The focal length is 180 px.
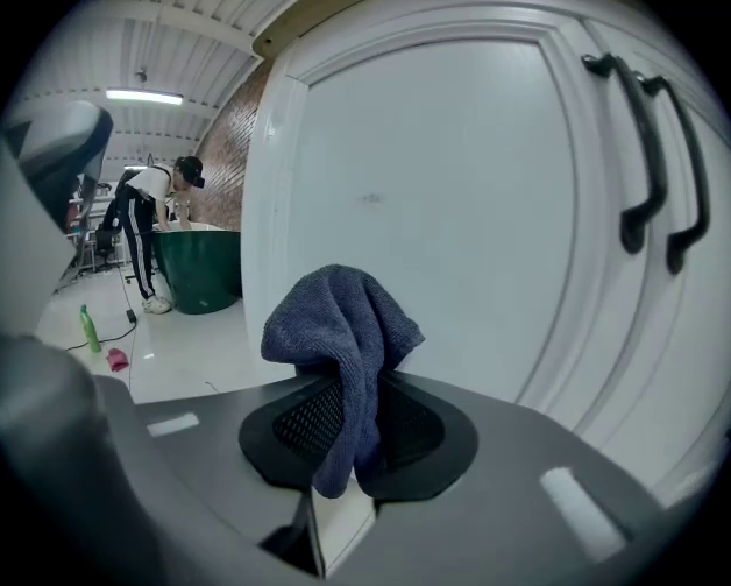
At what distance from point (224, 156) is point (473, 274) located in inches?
90.81

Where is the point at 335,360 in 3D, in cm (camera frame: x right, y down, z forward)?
(-1.6, 3.7, 9.2)

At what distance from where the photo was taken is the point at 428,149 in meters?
0.074

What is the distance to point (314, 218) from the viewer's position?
4.80 inches

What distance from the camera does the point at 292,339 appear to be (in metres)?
0.094

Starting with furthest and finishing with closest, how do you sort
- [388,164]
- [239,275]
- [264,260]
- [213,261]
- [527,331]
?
[239,275] → [213,261] → [264,260] → [388,164] → [527,331]

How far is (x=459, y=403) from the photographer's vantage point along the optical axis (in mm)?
61

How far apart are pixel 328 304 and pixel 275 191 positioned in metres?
0.123

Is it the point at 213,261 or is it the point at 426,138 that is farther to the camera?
the point at 213,261

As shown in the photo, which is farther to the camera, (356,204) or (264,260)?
(264,260)

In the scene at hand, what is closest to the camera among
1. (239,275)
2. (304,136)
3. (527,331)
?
(527,331)

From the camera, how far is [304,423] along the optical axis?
0.213 ft

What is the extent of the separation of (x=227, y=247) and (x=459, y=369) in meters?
1.245

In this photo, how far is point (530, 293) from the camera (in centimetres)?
6.4

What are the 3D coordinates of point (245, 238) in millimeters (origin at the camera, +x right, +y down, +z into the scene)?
(-143, -64, 179)

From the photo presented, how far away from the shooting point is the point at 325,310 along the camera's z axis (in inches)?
3.94

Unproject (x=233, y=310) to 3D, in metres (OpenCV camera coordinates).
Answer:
(-0.864, 0.118, 0.993)

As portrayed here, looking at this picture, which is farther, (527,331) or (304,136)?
(304,136)

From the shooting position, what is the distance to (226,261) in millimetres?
920

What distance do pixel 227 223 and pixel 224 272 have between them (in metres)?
0.660

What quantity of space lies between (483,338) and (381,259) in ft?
0.233

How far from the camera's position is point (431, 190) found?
7.9cm

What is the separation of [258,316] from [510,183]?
25.0cm
